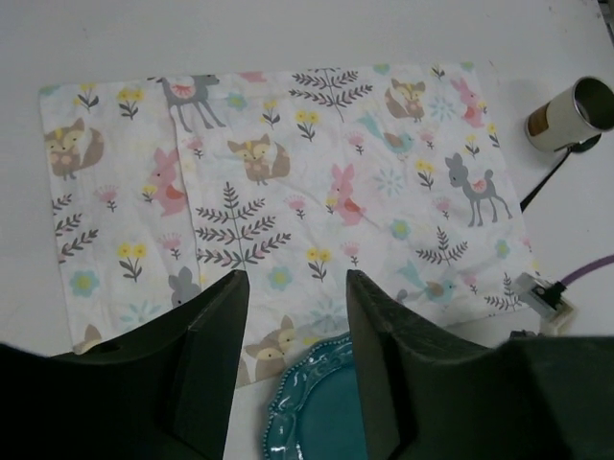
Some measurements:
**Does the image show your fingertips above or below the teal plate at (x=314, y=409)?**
above

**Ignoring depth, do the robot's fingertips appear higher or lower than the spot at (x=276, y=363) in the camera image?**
higher

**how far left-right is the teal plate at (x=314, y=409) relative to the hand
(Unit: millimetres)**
right: 11 millimeters

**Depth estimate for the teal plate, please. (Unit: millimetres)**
387 millimeters

